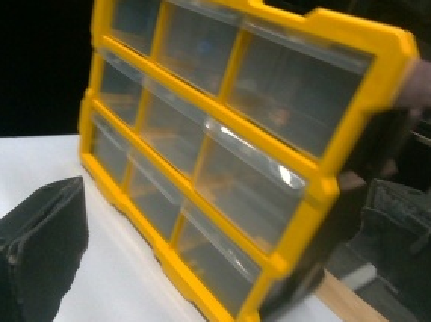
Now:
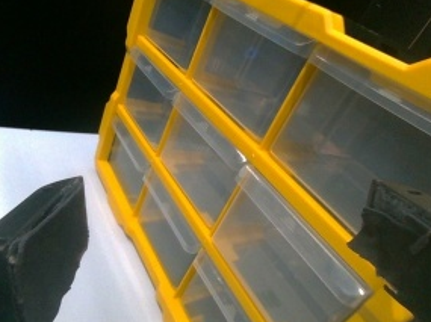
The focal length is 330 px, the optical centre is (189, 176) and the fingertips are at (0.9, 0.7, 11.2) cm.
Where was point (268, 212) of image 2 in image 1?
[232, 149]
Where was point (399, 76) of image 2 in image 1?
[301, 26]
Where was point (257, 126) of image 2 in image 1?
[213, 87]
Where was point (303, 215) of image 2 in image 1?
[256, 143]
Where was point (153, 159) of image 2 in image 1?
[132, 138]
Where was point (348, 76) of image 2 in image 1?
[269, 33]
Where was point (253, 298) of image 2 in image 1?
[233, 223]
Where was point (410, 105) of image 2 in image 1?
[312, 44]
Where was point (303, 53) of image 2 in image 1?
[237, 23]
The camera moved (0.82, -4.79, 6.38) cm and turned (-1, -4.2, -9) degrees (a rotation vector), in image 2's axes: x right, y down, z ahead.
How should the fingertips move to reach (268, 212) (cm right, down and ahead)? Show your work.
Same point in image 1: (232, 149)
Lens distortion: small
Without the rotation = (232, 149) rotated by (1, 4.2, 9) degrees = (261, 152)
Parallax in y = 152 − 212 = -60 px
Pixels from centre = 152 − 176 = -24 px
Depth = (focal length × move down − pixels from centre × move ahead) ÷ parallax = (330 × (-4.79) − (-24) × 6.38) ÷ (-60) = (-1580.7 − (-153.12)) ÷ (-60) = -1427.58 ÷ (-60) = 23.8 cm
Right of the camera = (x − centre x) × depth ÷ focal length = (268 − 189) × 23.8 ÷ 330 = 5.7 cm
Down from the camera = (y − centre y) × depth ÷ focal length = (212 − 176) × 23.8 ÷ 330 = 2.6 cm
From the fingertips = (right, down, depth) − fingertips = (5.7, 2.6, 23.8) − (0.9, 0.7, 11.2) = (4.8, 1.9, 12.6) cm
Between the fingers? no
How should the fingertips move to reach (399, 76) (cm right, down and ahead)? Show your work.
Same point in image 1: (301, 26)
Lens distortion: small
Without the rotation = (301, 26) rotated by (1, 4.2, 9) degrees = (353, 36)
Parallax in x = 353 − 399 = -46 px
Pixels from centre = 353 − 189 = 164 px
Depth = (focal length × move right − pixels from centre × move ahead) ÷ parallax = (330 × 0.82 − 164 × 6.38) ÷ (-46) = (270.6 − 1046.32) ÷ (-46) = -775.72 ÷ (-46) = 16.9 cm
Right of the camera ≈ 10.9 cm
Down from the camera ≈ -5.2 cm
From the fingertips = (right, down, depth) − fingertips = (10.9, -5.2, 16.9) − (0.9, 0.7, 11.2) = (10.0, -5.9, 5.7) cm
Between the fingers? no
